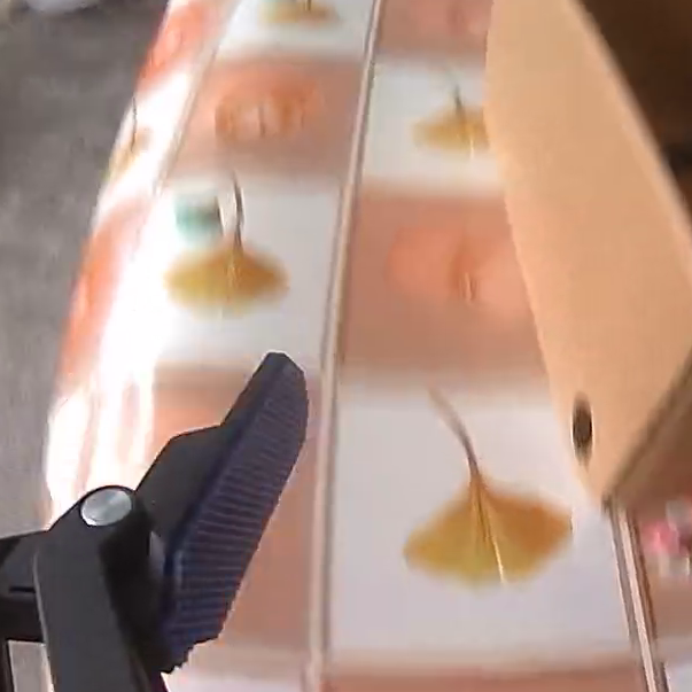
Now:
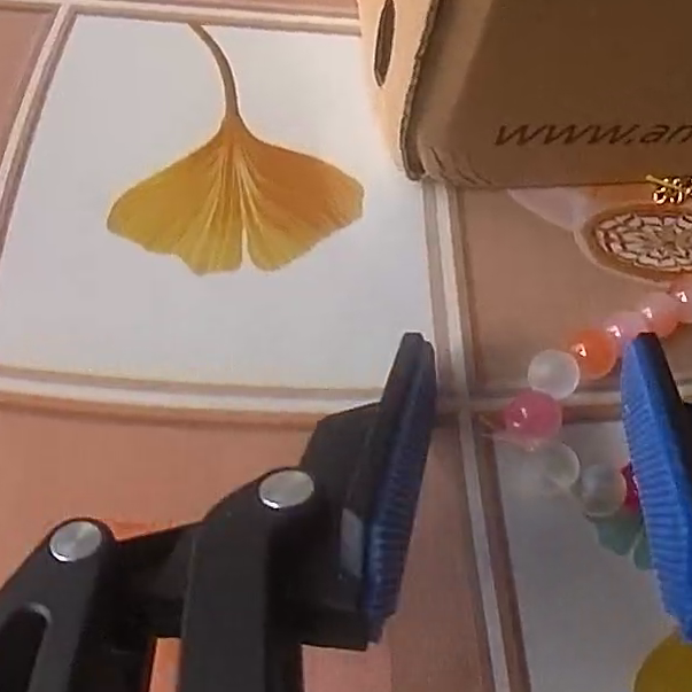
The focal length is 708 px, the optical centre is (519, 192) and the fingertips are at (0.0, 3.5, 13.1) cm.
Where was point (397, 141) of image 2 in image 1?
[598, 496]
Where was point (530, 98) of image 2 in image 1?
[685, 475]
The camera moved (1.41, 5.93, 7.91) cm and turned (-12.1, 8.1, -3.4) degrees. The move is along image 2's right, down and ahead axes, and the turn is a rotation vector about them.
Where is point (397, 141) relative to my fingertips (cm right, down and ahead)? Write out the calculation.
In image 1: (598, 496)
Lens distortion: too large to triangulate
Depth: about 13.6 cm
Right of the camera = (x - centre x) * depth / focal length = (397 - 519) * 13.6 / 708 = -2.3 cm
Down from the camera = (y - centre y) * depth / focal length = (141 - 192) * 13.6 / 708 = -1.0 cm
From the fingertips = (right, down, depth) - fingertips = (-2.3, -1.0, 13.6) - (0.0, 3.5, 13.1) = (-2.3, -4.5, 0.5) cm
Would closing now pinch that exact spot? no
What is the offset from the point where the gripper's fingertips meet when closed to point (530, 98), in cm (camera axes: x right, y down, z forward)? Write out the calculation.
In image 1: (685, 475)
Lens distortion: too large to triangulate
Depth: about 12.9 cm
Right of the camera = (x - centre x) * depth / focal length = (530 - 519) * 12.9 / 708 = 0.2 cm
Down from the camera = (y - centre y) * depth / focal length = (98 - 192) * 12.9 / 708 = -1.7 cm
From the fingertips = (right, down, depth) - fingertips = (0.2, -1.7, 12.9) - (0.0, 3.5, 13.1) = (0.2, -5.2, -0.2) cm
Would closing now pinch that exact spot? no
